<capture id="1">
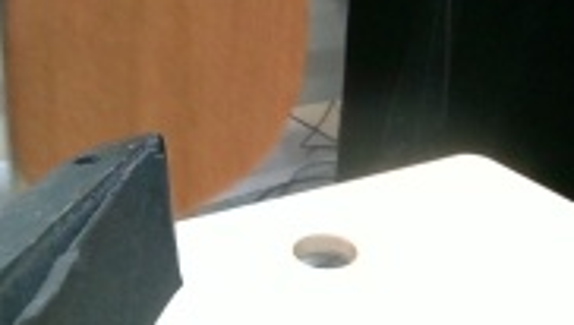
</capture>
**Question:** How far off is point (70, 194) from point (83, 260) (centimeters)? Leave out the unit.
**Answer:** 0.8

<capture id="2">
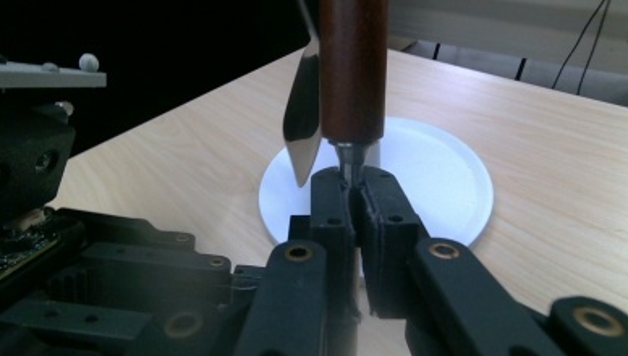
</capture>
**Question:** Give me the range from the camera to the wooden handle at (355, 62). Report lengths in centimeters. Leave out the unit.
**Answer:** 9.1

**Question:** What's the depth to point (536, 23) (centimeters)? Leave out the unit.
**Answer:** 121.6

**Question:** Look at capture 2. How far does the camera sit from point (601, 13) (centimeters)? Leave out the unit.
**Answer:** 107.2

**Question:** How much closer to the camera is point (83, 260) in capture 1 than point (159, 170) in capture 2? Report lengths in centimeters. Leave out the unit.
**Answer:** 32.4

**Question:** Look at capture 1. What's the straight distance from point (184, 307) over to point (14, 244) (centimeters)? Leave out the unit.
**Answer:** 38.9

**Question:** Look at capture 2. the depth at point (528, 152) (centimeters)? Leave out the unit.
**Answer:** 33.9

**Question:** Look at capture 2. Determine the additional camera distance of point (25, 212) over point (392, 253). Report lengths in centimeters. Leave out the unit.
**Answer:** 4.7

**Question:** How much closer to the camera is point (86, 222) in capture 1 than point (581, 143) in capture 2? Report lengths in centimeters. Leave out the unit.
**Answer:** 25.7

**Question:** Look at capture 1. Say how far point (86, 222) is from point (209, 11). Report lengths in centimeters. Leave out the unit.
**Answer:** 7.3

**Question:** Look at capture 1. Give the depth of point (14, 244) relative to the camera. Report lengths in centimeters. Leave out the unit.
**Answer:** 7.3

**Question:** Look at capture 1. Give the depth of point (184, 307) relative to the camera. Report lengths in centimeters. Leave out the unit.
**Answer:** 45.2

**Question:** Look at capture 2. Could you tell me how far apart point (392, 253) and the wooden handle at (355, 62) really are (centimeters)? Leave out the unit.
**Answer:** 4.9

